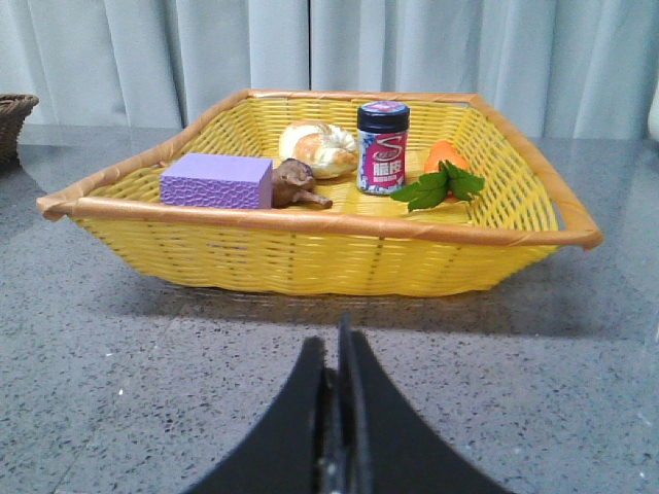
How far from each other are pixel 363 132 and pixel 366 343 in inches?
14.41

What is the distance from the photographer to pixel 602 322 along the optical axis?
0.30 metres

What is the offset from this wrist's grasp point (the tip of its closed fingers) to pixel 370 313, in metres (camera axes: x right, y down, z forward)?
(0.023, 0.015, 0.187)

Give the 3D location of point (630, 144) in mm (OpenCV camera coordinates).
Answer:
(412, -122, 693)

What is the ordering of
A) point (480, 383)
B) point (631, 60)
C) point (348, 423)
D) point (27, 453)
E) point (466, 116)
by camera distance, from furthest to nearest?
1. point (631, 60)
2. point (466, 116)
3. point (480, 383)
4. point (27, 453)
5. point (348, 423)

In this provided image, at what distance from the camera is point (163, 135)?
73.3 cm

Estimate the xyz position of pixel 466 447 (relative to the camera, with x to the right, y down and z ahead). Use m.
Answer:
(0.058, 0.088, 0.212)

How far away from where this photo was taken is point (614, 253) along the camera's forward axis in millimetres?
380

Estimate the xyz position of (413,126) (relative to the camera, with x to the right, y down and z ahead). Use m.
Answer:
(0.102, -0.128, 0.596)

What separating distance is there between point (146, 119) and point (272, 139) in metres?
0.29

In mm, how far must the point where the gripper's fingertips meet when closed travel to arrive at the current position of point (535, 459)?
135

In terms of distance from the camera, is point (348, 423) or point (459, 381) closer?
point (348, 423)

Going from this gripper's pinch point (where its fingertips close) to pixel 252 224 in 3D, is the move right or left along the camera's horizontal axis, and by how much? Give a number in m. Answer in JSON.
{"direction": "left", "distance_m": 0.040}

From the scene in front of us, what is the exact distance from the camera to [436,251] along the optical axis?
26.2 cm

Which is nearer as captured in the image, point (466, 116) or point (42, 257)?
point (42, 257)

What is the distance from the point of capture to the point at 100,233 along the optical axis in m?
0.28

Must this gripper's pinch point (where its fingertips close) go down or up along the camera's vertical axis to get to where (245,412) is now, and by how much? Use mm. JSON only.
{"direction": "down", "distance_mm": 48}

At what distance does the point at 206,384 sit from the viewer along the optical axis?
0.811ft

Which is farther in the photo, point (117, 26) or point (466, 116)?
point (117, 26)

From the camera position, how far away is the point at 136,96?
0.76 meters

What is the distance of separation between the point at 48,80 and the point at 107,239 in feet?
2.03

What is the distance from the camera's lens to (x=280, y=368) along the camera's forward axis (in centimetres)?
25.8

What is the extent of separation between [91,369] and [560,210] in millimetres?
266

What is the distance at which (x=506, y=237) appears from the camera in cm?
24.8

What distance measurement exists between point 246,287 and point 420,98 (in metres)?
0.38

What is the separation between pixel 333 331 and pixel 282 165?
0.21m

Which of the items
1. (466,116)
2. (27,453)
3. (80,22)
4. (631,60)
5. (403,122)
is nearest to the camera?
(27,453)
